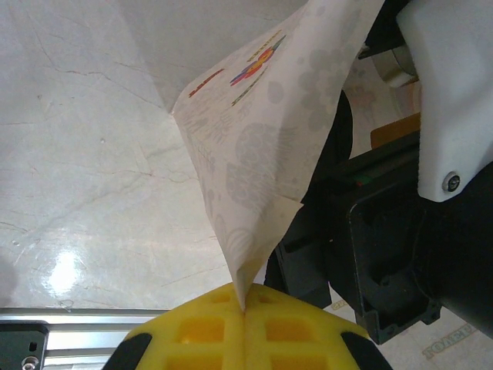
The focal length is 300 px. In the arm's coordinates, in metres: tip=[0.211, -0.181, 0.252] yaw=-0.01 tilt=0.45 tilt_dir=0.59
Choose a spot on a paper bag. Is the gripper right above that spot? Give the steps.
Paper bag: pixel (254, 119)
Spot straight below the gripper: (156, 178)
Gap right in the image ~ 0.008 m
Gap up in the image ~ 0.054 m
Image right, in the arm's axes = (cos(yaw), sin(yaw)) = (cos(-0.01), sin(-0.01)) = (1.000, -0.010)
Image up, in the arm's axes = (-sin(yaw), cos(yaw)) = (0.010, 1.000)
Move = gap right * image right + gap up * image up = 0.008 * (1.000, -0.010) + 0.054 * (0.010, 1.000) = (0.009, 0.054) m
Target = tip + move = (0.211, -0.181) + (0.009, 0.054) = (0.220, -0.127) m
Distance to move = sqrt(0.009**2 + 0.054**2) = 0.055 m
Lined up (within 0.02 m)? 0.055 >= 0.02, so no
